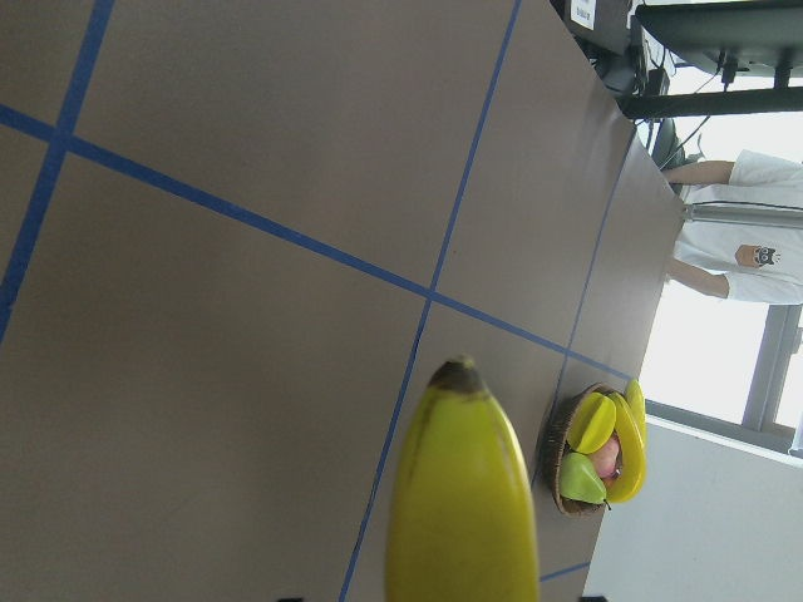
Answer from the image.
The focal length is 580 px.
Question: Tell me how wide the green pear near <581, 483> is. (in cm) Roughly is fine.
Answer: 7 cm

